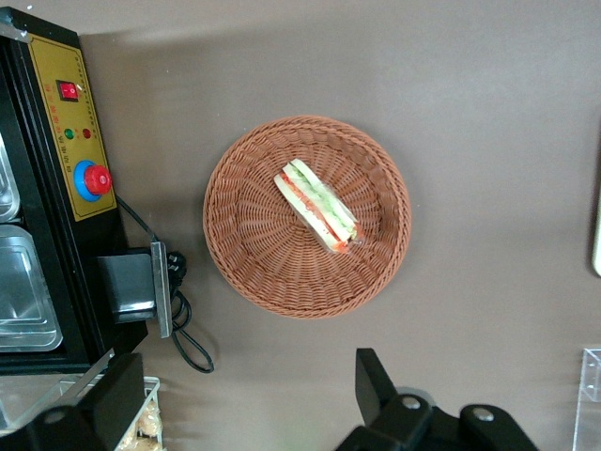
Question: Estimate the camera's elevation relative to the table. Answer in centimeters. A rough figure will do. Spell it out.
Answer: fifty-five centimetres

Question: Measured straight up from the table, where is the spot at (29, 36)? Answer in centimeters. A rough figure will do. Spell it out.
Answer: eleven centimetres

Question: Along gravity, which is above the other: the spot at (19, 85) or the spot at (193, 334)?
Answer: the spot at (19, 85)

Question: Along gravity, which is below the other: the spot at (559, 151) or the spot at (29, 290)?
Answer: the spot at (559, 151)

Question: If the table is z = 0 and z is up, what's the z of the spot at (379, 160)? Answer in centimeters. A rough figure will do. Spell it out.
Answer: six centimetres

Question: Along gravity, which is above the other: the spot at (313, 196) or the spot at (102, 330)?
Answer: the spot at (102, 330)

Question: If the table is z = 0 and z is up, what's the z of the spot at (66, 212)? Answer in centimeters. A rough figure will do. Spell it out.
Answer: twelve centimetres

